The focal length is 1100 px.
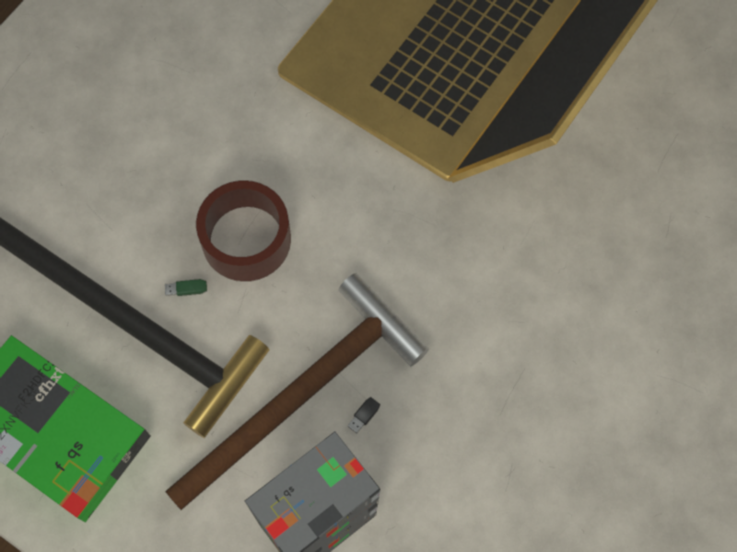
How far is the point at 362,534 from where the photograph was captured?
1.07 meters

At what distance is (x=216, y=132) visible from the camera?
1.22 m

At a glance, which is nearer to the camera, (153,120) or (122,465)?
(122,465)

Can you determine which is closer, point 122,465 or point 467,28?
point 122,465

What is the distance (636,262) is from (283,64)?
0.45m

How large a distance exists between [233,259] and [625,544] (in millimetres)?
480

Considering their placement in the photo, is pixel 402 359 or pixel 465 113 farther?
pixel 465 113

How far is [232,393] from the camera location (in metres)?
1.09

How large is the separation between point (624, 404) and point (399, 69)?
0.44 m

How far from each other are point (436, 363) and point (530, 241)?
0.562 ft

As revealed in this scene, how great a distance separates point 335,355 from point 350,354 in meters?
0.01

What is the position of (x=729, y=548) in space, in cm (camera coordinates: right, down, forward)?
(35.2, 26.6, 107.1)

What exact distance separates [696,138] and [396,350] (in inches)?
16.54

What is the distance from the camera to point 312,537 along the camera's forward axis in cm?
90.3

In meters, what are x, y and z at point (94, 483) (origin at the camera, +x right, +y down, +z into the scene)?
(-0.261, 0.198, 1.046)

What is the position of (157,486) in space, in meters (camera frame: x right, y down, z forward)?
(-0.209, 0.208, 1.083)

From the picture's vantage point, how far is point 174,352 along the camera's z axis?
1.10 metres

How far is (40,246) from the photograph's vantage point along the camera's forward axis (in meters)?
1.15

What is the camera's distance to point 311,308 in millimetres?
1148

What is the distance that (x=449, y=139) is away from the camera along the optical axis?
120.4 cm

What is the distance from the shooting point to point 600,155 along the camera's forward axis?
3.981 ft
